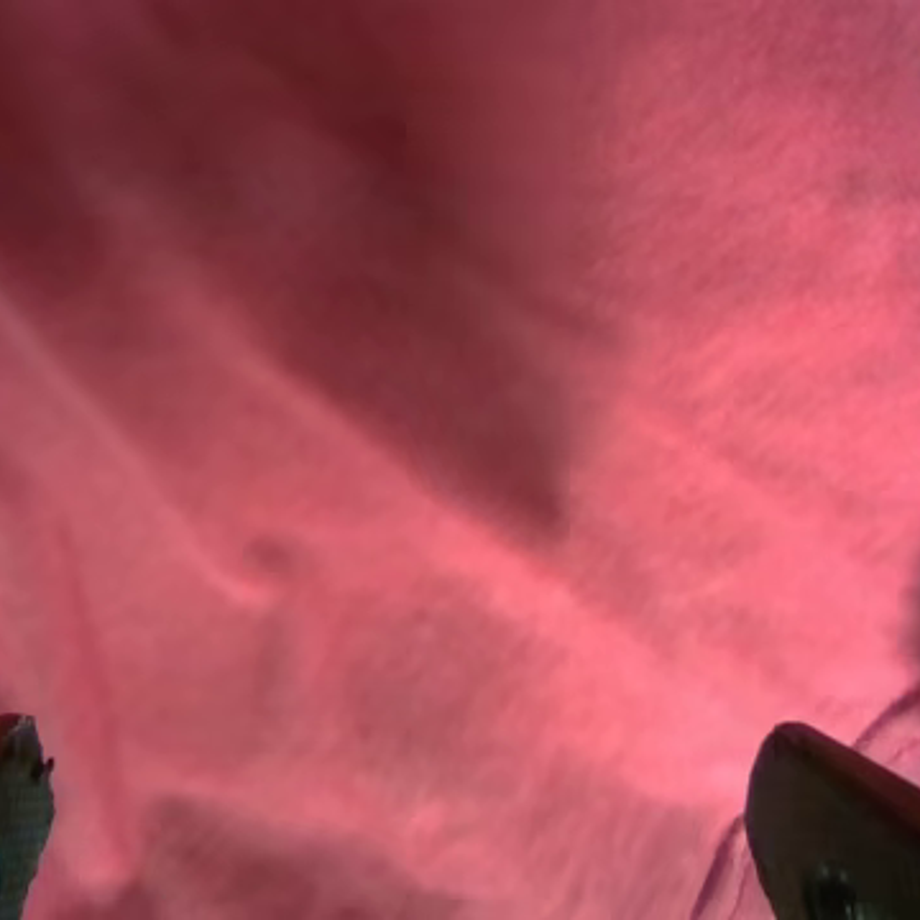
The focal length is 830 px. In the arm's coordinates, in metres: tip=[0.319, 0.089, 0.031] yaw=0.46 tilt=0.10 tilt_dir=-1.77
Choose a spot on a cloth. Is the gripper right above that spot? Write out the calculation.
Cloth: at (407, 438)
Spot straight below the gripper: (416, 542)
Gap right in the picture ≈ -0.002 m
Gap up in the picture ≈ 0.019 m
Picture right, in the arm's axes = (cos(yaw), sin(yaw)) = (cos(0.46), sin(0.46)) = (0.896, 0.444)
Picture up, in the arm's axes = (-sin(yaw), cos(yaw)) = (-0.444, 0.896)
Move = gap right * picture right + gap up * picture up = -0.002 * (0.896, 0.444) + 0.019 * (-0.444, 0.896) = (-0.010, 0.016) m
Target = tip + move = (0.319, 0.089) + (-0.010, 0.016) = (0.309, 0.105) m
Distance to move = sqrt((-0.010)^2 + 0.016^2) = 0.019 m
Lined up (within 0.02 m)? 0.019 < 0.02, so yes
